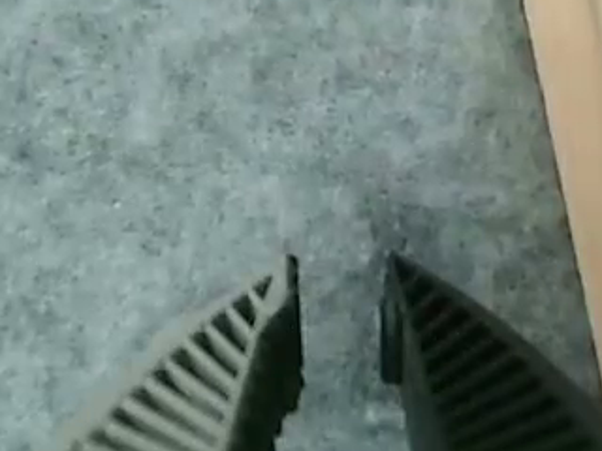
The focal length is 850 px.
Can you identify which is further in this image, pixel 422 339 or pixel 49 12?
pixel 49 12

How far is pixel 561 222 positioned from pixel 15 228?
0.10 metres

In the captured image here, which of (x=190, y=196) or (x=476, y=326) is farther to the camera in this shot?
(x=190, y=196)

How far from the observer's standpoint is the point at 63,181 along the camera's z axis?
0.16 metres

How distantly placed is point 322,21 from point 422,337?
2.62 inches

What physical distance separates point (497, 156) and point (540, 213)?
13 mm

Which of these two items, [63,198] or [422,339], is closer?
[422,339]

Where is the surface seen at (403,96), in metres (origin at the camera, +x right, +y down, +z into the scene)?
(0.018, -0.023, 0.152)

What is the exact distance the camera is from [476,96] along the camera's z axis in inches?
5.91

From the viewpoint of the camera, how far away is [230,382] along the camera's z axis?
104 mm

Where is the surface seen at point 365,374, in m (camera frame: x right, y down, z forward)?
(0.011, 0.026, 0.152)

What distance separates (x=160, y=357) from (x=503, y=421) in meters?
0.04

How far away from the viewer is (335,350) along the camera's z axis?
153mm

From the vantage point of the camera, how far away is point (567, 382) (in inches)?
3.99

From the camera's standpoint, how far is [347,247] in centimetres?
15.3

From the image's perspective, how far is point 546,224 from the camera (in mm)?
148

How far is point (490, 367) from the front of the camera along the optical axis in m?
0.11

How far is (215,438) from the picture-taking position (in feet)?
0.31

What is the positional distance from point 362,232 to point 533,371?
5.4 centimetres

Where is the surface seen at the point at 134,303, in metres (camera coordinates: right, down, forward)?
(-0.030, 0.014, 0.157)
